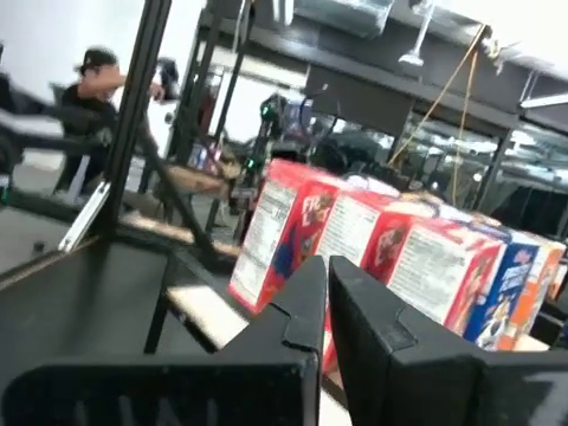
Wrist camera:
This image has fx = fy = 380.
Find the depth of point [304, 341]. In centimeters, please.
6.2 centimeters
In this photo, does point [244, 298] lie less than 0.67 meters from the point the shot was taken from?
Yes
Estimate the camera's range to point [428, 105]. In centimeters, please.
455.3 centimeters
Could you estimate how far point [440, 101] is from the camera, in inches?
178.8 inches
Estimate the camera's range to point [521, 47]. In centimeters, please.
382.8 centimeters
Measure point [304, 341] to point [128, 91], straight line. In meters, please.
0.797 meters
